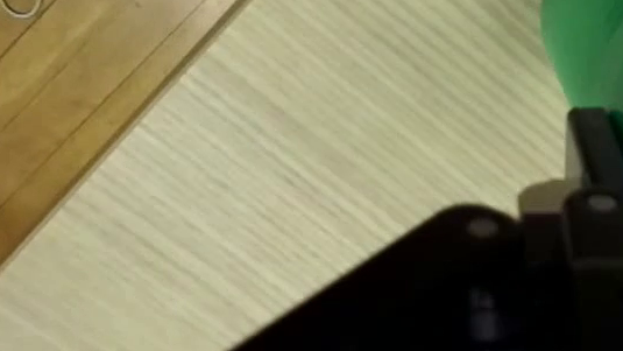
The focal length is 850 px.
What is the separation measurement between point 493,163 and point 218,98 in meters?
0.099

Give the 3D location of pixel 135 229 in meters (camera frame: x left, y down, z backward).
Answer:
(0.059, 0.018, -0.313)

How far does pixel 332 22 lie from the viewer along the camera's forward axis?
11.21 inches

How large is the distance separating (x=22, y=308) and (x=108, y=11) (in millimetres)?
737

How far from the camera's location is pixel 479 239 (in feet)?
0.387

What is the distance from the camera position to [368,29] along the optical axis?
0.286m

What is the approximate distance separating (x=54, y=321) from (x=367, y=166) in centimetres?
12.2

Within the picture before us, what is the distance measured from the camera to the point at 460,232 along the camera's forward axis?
120 mm

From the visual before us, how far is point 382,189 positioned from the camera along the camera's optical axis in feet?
1.011

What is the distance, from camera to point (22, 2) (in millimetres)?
1010

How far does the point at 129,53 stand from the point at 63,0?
0.091m

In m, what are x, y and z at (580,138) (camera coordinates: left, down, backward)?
(-0.048, -0.006, -0.147)

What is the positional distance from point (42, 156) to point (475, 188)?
2.822ft

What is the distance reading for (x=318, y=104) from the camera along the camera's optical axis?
296 millimetres

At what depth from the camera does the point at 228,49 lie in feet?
0.946

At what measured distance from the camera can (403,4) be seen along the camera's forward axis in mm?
282

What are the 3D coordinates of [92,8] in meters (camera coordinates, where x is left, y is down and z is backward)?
(0.245, -0.192, -1.011)

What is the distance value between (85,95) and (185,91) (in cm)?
79.2
